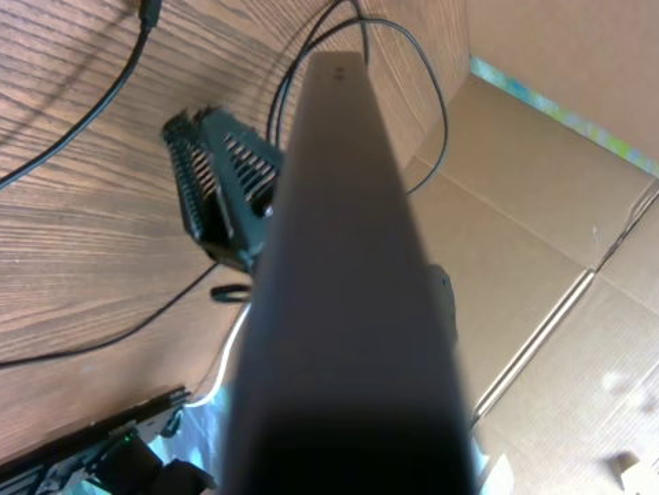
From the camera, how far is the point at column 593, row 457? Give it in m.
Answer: 0.880 m
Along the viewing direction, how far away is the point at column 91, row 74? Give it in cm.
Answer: 28.0 cm
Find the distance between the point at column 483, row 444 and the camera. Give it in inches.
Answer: 37.4 in
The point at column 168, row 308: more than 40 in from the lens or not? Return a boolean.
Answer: False
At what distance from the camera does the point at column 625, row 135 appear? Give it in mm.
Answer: 809 mm
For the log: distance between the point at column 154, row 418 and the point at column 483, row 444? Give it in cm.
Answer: 69.1 cm
